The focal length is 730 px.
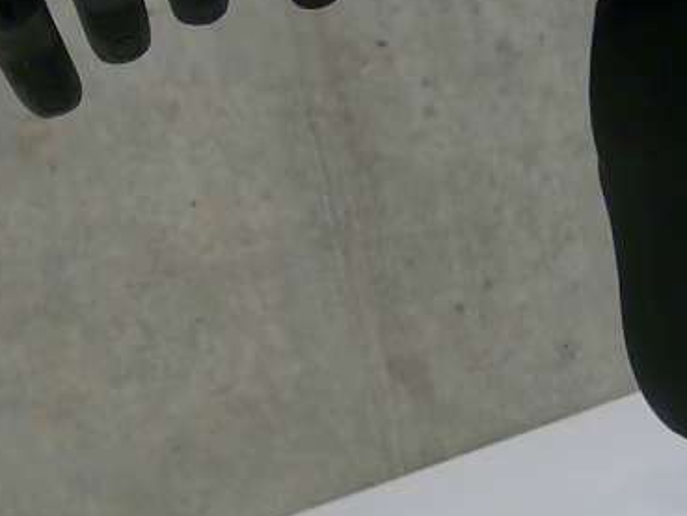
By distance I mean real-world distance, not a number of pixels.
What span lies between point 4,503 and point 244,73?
0.44 m

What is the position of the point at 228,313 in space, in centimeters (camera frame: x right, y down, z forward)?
(-10.8, 5.3, 68.5)

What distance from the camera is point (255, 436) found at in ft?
2.29

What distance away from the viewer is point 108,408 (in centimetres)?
65.8

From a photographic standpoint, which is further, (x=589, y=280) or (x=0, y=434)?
(x=589, y=280)

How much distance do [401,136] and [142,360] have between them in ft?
1.07

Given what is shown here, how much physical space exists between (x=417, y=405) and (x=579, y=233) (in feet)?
0.84

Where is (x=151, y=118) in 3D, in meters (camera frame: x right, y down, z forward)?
(-0.170, -0.124, 0.656)

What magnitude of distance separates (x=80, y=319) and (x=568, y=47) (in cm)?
55.7

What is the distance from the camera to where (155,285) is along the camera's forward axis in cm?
66.4

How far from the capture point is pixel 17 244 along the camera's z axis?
2.065 ft

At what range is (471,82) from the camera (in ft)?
2.44

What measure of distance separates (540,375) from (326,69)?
0.39 meters

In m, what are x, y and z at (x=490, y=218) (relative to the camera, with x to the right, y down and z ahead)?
(0.152, -0.040, 0.758)

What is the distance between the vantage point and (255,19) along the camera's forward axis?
67.9 cm

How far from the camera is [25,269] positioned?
2.074 feet

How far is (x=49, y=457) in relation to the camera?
0.65 meters

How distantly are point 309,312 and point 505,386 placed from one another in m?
0.23

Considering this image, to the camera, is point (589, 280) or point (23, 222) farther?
point (589, 280)

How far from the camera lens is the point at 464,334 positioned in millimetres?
757
